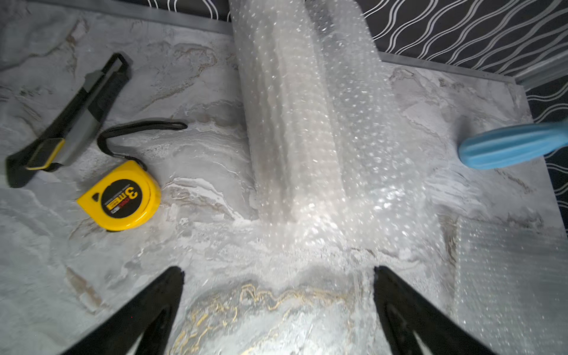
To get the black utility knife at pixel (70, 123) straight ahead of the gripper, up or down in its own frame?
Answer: up
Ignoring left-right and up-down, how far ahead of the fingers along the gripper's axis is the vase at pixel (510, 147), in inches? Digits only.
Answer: 8.9
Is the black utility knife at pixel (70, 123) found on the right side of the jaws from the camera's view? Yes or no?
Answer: no
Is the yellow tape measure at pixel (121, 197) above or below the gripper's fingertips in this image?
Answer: above
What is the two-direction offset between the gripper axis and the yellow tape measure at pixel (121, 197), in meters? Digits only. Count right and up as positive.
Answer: -0.152, -0.020
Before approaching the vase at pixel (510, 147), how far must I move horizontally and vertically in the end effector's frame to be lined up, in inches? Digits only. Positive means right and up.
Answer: 14.1, -0.9
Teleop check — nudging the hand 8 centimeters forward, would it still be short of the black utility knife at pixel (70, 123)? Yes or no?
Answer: yes
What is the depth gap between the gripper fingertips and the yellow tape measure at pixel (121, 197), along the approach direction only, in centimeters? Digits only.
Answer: 9.6
